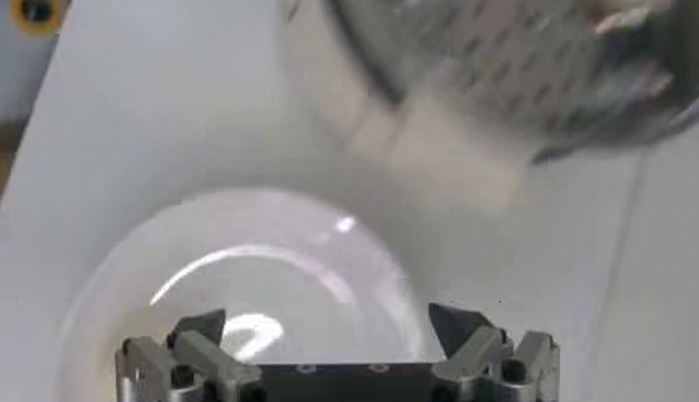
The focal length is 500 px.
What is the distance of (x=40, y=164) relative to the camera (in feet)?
1.26

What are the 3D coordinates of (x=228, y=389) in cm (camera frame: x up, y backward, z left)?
(-5.5, -14.4, 3.6)

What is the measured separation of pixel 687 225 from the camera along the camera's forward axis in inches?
23.46

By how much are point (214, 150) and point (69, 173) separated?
119 millimetres

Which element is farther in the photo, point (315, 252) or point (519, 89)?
point (315, 252)

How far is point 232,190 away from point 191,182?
3.6 centimetres

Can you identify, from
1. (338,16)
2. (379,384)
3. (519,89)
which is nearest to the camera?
(379,384)

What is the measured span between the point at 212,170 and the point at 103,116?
0.10m

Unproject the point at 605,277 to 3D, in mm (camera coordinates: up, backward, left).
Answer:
(-82, -565, -274)

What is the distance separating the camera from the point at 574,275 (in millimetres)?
551

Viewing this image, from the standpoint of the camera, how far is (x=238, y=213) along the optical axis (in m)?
0.41

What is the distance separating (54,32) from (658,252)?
3.146 ft

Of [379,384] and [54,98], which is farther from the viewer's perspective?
[54,98]

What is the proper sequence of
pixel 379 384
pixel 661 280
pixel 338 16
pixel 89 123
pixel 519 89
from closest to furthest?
pixel 379 384 → pixel 338 16 → pixel 519 89 → pixel 89 123 → pixel 661 280

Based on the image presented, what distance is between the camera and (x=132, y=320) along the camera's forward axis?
0.40m

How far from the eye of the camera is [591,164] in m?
0.56

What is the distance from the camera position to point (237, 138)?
43.6 cm

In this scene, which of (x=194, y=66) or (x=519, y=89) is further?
(x=194, y=66)

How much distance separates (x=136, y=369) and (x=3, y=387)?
30.7 cm

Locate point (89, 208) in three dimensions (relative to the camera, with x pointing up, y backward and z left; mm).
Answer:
(-6, -397, 215)

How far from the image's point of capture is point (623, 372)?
0.57 metres

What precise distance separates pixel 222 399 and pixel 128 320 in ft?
0.94

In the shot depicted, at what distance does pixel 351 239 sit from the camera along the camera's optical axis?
1.462 ft
